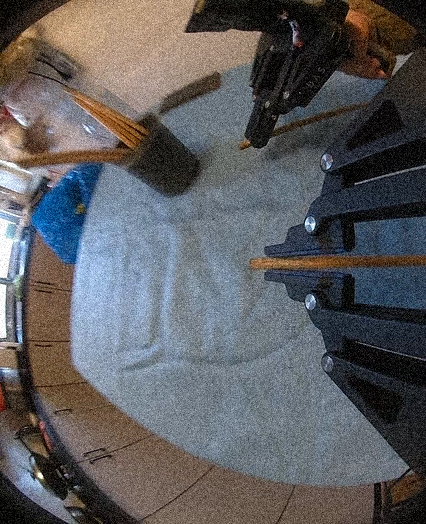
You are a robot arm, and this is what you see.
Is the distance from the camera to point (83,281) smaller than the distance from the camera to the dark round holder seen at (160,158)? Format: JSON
{"value": false}
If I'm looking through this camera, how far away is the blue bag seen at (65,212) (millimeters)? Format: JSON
{"value_mm": 581}
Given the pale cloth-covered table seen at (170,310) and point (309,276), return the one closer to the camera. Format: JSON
{"value": "point (309,276)"}
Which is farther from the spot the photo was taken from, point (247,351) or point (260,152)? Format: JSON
{"value": "point (260,152)"}
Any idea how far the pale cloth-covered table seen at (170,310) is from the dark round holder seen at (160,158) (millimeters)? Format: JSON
{"value_mm": 180}
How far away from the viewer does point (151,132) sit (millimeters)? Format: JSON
{"value_mm": 175}
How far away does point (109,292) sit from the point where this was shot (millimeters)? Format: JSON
{"value_mm": 306}
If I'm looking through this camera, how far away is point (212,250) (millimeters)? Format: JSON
{"value_mm": 219}
